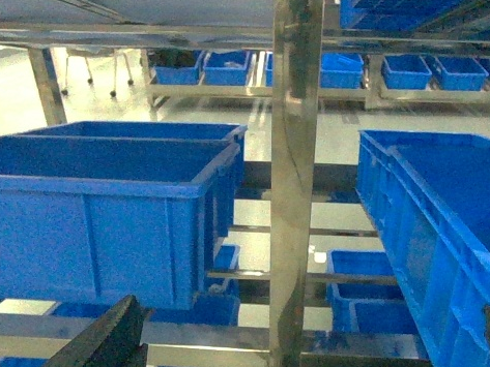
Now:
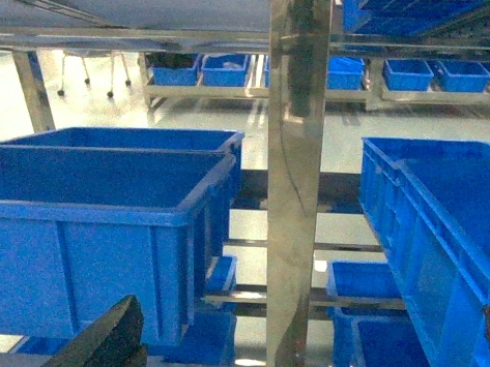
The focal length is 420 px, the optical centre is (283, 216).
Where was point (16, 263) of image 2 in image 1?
[45, 233]
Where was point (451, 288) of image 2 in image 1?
[434, 254]
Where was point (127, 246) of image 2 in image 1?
[146, 217]
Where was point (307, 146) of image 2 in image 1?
[304, 124]
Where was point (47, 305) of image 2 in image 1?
[72, 272]
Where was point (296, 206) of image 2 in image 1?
[296, 173]
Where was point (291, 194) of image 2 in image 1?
[291, 162]
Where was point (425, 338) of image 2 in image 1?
[412, 302]
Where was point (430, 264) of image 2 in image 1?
[417, 235]
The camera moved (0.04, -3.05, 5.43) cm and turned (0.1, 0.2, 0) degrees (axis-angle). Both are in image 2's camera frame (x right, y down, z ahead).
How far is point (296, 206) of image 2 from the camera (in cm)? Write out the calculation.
Match in image 1: (296, 173)
Lens distortion: small
With the camera's turn undone = (296, 173) rotated by (-0.1, -0.2, 0) degrees = (295, 174)
Shift in y = 174 - 206 = -32 px
Pixels from centre = 174 - 216 = -42 px
Depth = (focal length * move down - pixels from centre * move ahead) / shift = (420 * (-3.05) - (-42) * 5.43) / (-32) = (-1281 - (-228.06)) / (-32) = -1052.94 / (-32) = 32.9 cm
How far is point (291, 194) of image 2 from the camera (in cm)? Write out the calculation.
Match in image 1: (291, 162)
Lens distortion: small
With the camera's turn undone = (291, 162) rotated by (-0.1, -0.2, 0) degrees = (290, 163)
Shift in y = 163 - 194 = -31 px
Pixels from centre = 163 - 216 = -53 px
Depth = (focal length * move down - pixels from centre * move ahead) / shift = (420 * (-3.05) - (-53) * 5.43) / (-31) = (-1281 - (-287.79)) / (-31) = -993.21 / (-31) = 32.0 cm
